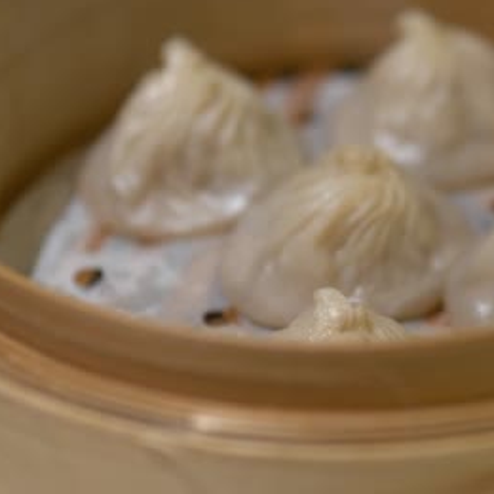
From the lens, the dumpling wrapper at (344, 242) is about 38.1 centimeters away.
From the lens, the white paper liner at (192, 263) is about 40.2 centimeters away.
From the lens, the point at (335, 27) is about 46.2 centimeters away.
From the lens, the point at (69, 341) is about 30.9 centimeters away.
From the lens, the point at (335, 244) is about 38.1 centimeters away.
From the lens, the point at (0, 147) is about 40.3 centimeters away.
